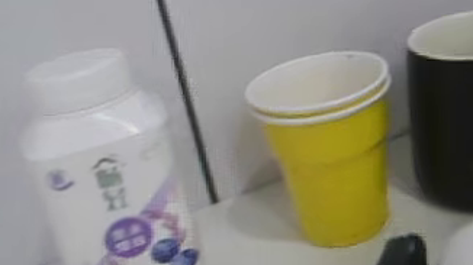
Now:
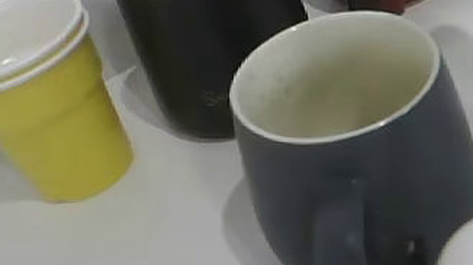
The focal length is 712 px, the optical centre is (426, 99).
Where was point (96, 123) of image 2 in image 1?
[371, 175]
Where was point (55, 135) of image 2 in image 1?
[340, 177]
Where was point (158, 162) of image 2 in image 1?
[412, 225]
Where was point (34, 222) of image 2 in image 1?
[297, 260]
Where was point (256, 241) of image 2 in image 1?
out of view
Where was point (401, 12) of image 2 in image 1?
out of view
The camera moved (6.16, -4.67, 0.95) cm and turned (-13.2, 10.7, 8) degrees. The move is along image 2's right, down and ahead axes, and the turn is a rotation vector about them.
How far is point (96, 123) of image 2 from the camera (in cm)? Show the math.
In image 1: (371, 175)
Lens distortion: small
With the camera's turn undone = (371, 175) rotated by (13.2, -10.7, -8) degrees = (233, 27)
Parallax in x = 233 - 96 = 137 px
Pixels from centre = 233 - 426 = -193 px
Depth = (focal length * move right - pixels from centre * move ahead) / parallax = (712 * 6.16 - (-193) * 0.95) / 137 = (4385.92 - (-183.35)) / 137 = 4569.27 / 137 = 33.4 cm
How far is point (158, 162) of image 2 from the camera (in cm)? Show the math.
In image 1: (412, 225)
Lens distortion: small
With the camera's turn undone = (412, 225) rotated by (13.2, -10.7, -8) degrees = (284, 71)
Parallax in x = 284 - 158 = 126 px
Pixels from centre = 284 - 426 = -142 px
Depth = (focal length * move right - pixels from centre * move ahead) / parallax = (712 * 6.16 - (-142) * 0.95) / 126 = (4385.92 - (-134.9)) / 126 = 4520.82 / 126 = 35.9 cm
